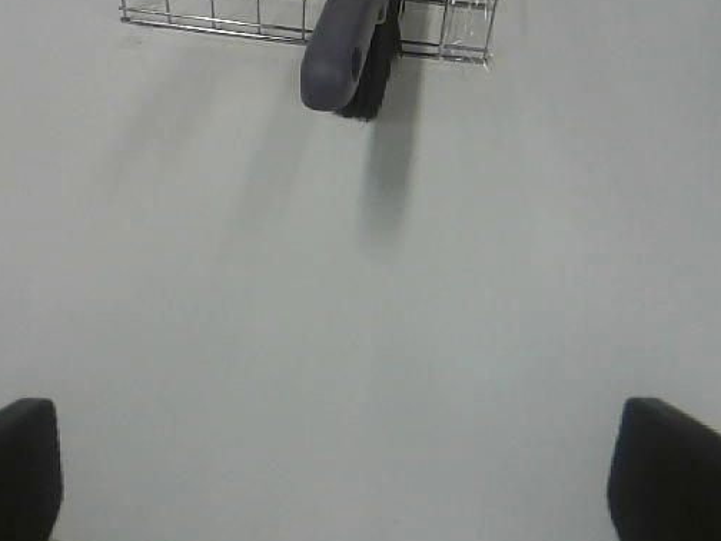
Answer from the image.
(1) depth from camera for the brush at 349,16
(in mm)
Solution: I'd say 363 millimeters.
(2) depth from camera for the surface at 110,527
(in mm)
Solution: I'd say 326 millimeters.
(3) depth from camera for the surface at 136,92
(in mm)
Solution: I'd say 519 millimeters.
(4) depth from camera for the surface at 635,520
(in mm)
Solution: I'd say 114 millimeters.
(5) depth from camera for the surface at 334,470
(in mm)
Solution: I'd say 350 millimeters.
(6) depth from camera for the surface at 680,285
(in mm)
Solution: I'd say 438 millimeters.
